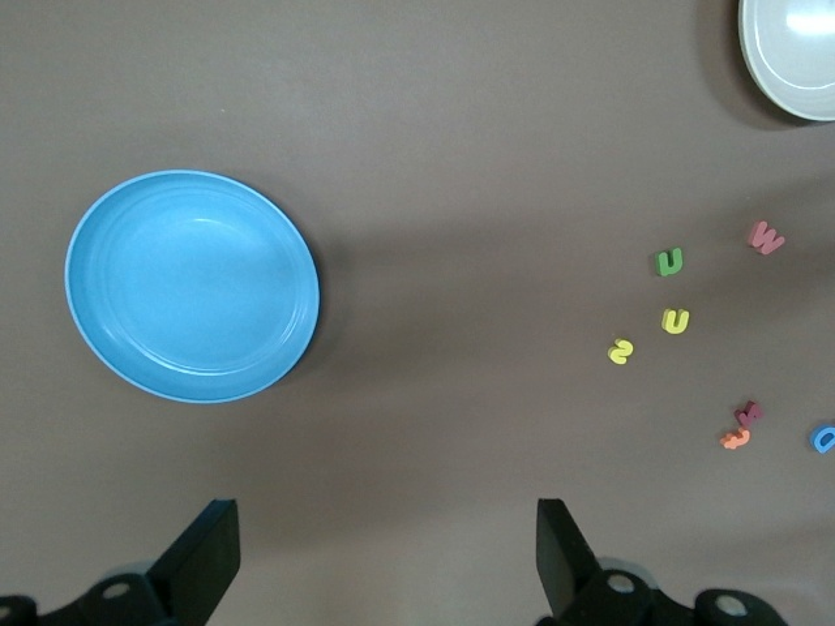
Compared with the jaws, is the blue plate near (192, 286) on the left or the right?
a: right b: left
b: left
